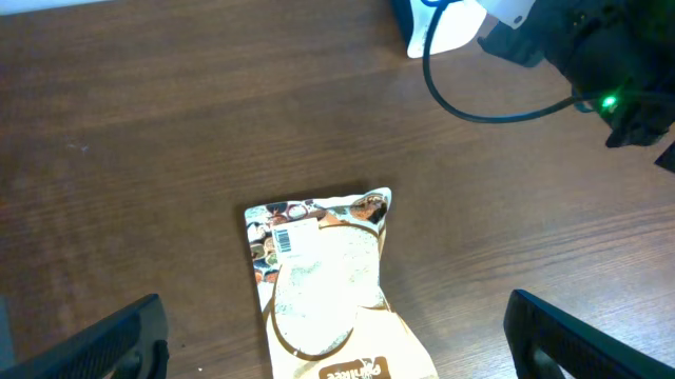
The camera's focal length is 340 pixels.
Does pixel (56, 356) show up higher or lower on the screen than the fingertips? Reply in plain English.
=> Pixel (56, 356) is lower in the photo.
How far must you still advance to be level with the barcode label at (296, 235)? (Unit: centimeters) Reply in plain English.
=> The axial distance from the jaws to the barcode label at (296, 235) is 22.9cm.
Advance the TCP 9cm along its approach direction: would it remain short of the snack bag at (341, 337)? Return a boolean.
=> true
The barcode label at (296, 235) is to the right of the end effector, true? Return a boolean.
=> false
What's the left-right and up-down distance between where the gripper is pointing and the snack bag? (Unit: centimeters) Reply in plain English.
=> Getting the TCP in line with the snack bag takes 0.3cm right and 21.0cm down.
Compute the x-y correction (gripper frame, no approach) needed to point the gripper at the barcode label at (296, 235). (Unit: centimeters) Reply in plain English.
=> Aligning the claw with the barcode label at (296, 235) in the end effector's frame takes 4.4cm left and 12.7cm down.
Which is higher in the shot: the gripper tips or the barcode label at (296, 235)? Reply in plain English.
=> The barcode label at (296, 235) is higher in the shot.
